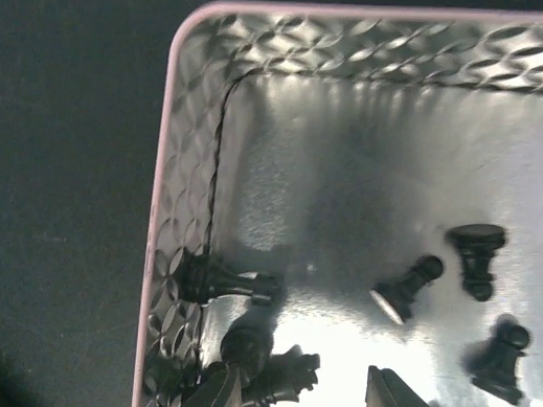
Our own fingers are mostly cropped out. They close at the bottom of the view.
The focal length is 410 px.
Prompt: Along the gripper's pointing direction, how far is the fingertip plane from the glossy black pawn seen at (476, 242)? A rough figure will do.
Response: 5 centimetres

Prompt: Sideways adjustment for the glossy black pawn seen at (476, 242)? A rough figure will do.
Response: right by 5 centimetres

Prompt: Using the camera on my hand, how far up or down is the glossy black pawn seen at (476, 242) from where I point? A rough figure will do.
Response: up by 2 centimetres

